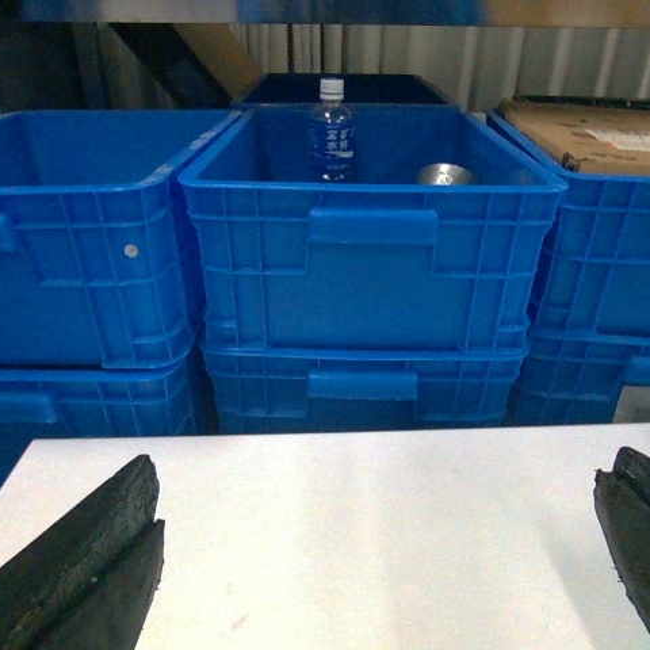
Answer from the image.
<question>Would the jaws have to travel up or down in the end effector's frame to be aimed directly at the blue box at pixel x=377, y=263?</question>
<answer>down</answer>
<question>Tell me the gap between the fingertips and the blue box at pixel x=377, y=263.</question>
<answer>37.4 centimeters</answer>
